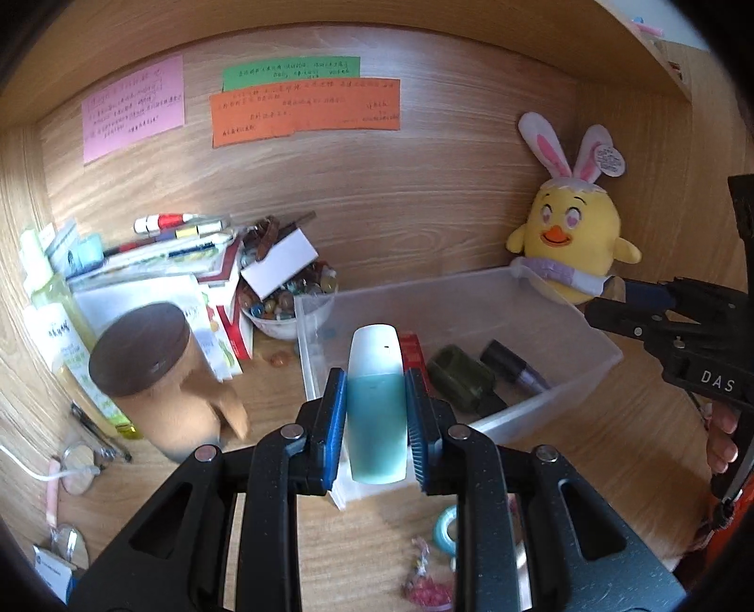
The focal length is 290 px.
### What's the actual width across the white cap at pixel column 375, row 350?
22 mm.

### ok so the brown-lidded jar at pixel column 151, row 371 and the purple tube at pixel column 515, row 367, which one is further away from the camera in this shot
The purple tube.

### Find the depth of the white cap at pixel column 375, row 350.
120 mm.

